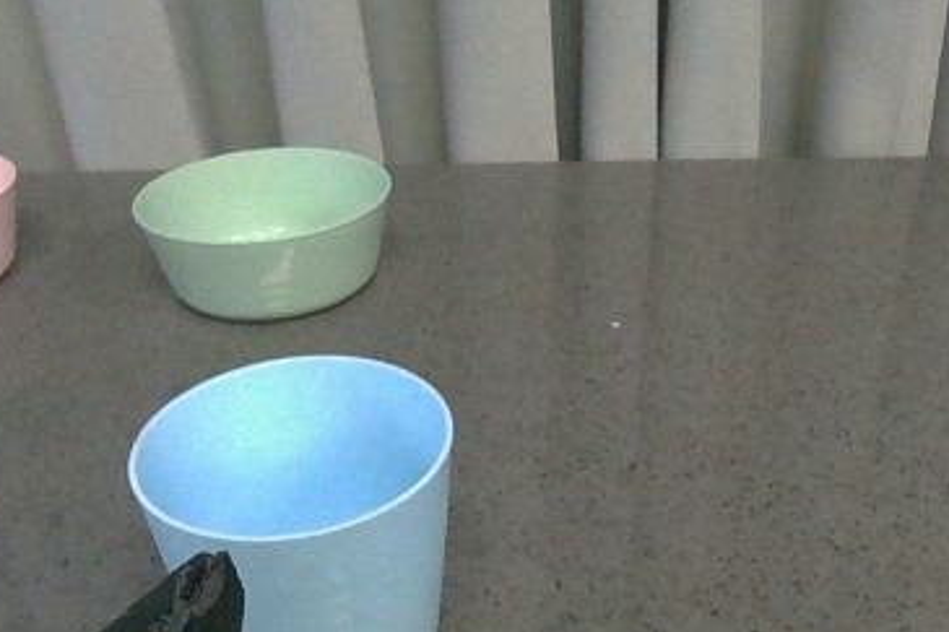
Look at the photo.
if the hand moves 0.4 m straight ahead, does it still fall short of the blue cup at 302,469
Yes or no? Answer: no
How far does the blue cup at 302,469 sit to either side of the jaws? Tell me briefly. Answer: Estimate: 0.076 m left.
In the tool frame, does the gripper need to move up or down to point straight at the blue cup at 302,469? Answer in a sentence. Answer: Go down.
